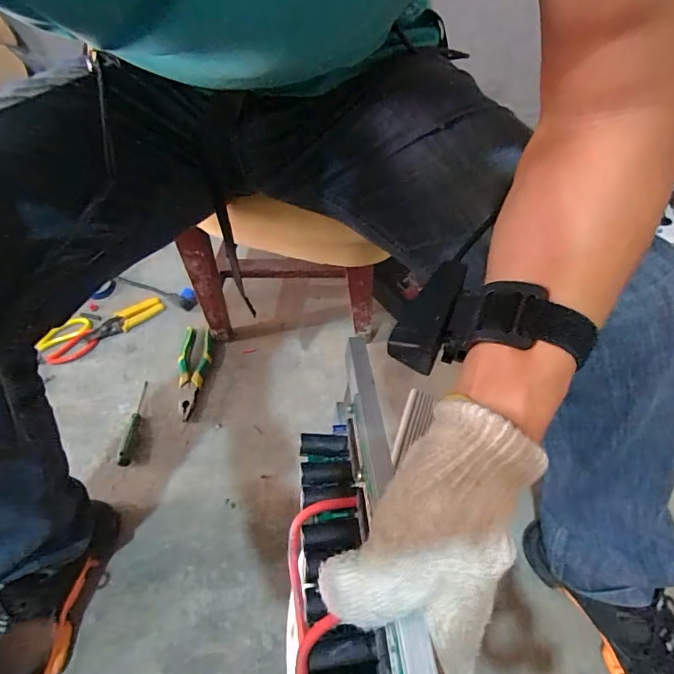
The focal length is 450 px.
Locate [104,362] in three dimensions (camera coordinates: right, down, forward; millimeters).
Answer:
(-442, 49, 861)

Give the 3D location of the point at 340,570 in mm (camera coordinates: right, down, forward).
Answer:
(2, 105, 203)

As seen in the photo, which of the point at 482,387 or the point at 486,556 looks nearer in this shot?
the point at 486,556

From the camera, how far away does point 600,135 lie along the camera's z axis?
9.43 inches

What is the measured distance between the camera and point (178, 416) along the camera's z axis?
0.776 meters

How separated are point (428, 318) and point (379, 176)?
182 millimetres

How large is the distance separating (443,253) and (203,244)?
1.482 feet

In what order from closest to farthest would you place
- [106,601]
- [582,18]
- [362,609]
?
1. [362,609]
2. [582,18]
3. [106,601]

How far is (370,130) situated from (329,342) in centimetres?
50.2

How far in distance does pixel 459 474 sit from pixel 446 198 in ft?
0.765

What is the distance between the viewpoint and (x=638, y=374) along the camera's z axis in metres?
0.305

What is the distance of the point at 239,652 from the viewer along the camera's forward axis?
0.567 meters

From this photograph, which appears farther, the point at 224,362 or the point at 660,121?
the point at 224,362

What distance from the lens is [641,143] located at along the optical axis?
9.24 inches

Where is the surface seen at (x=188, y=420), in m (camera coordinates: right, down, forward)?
(-0.249, 0.140, 0.756)

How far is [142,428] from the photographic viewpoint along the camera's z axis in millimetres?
761

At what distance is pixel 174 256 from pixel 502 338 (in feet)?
3.137

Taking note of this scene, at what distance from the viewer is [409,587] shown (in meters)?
0.183

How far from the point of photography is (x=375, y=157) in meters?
0.397

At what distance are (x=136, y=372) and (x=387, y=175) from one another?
0.649 m

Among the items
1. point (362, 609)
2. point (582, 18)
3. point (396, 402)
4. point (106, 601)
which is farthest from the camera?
point (396, 402)

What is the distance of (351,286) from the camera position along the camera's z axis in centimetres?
73.8

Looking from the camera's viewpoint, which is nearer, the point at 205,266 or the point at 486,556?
the point at 486,556
